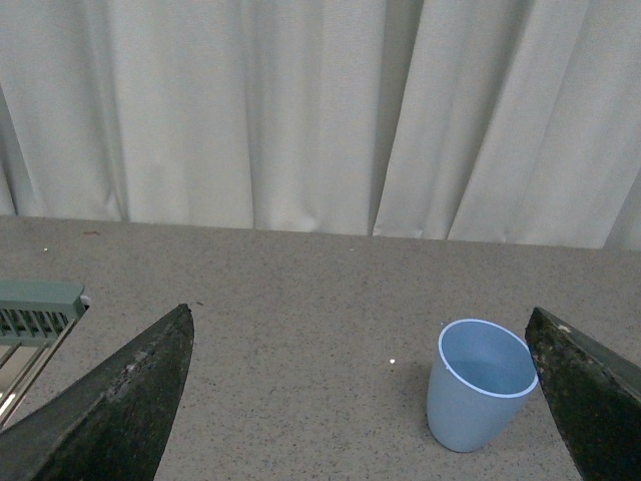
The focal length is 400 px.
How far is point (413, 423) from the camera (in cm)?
38.2
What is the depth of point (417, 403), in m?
0.400
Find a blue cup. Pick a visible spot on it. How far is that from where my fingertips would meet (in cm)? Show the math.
Where the fingertips would meet: at (360, 319), depth: about 10.2 cm
Blue cup: at (484, 378), depth: about 37.6 cm
Forward = object depth - fingertip depth = 37.6 - 10.2 = 27.4 cm
Right of the fingertips: about 14.5 cm
Down from the fingertips: about 10.6 cm
Straight-line distance = sqrt(forward^2 + right^2 + down^2) = sqrt(27.4^2 + 14.5^2 + 10.6^2) = 32.8 cm
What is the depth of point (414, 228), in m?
0.646
